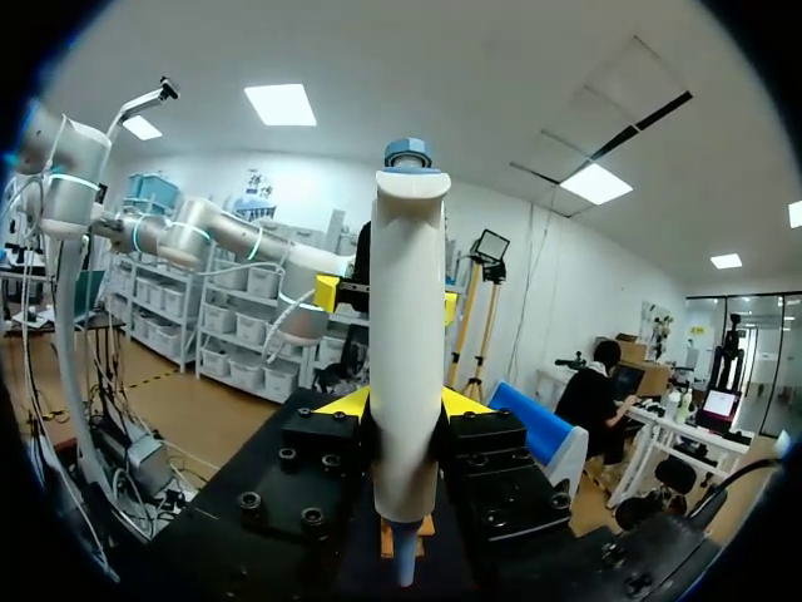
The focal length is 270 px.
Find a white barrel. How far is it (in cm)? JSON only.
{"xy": [407, 232], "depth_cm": 8.0}
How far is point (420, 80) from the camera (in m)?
1.363
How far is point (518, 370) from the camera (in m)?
2.673
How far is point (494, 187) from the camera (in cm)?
271.5
